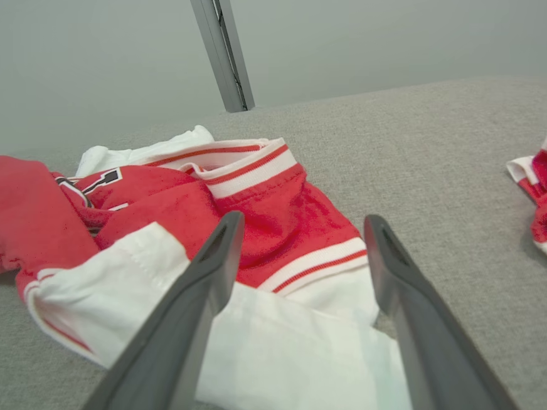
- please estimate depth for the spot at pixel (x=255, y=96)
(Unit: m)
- I'd say 0.645 meters.
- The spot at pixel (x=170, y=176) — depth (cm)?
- 18.7 centimeters, roughly.
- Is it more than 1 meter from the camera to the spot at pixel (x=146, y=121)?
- No.
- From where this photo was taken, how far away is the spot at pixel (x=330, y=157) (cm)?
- About 23.6 centimeters from the camera.
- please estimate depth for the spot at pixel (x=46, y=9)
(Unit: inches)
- 22.2 inches.
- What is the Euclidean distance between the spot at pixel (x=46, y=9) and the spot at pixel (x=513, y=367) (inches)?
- About 31.0 inches, straight-line.
